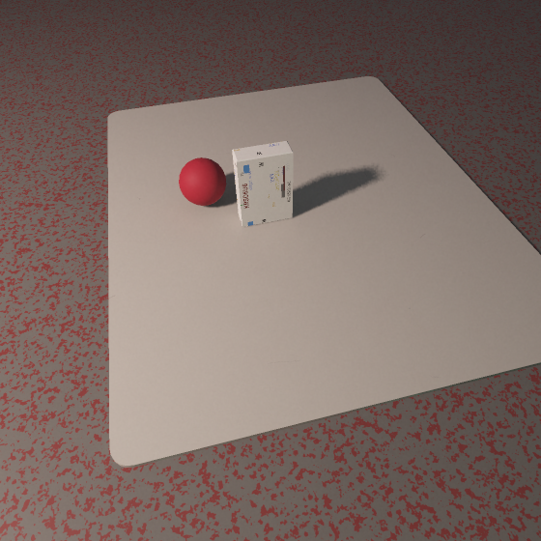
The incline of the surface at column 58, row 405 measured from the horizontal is 0°.
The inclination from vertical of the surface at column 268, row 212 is 0°.
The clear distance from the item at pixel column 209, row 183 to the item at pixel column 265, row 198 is 0.016 meters.
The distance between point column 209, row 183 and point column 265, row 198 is 0.048 meters.
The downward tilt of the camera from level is 48°.
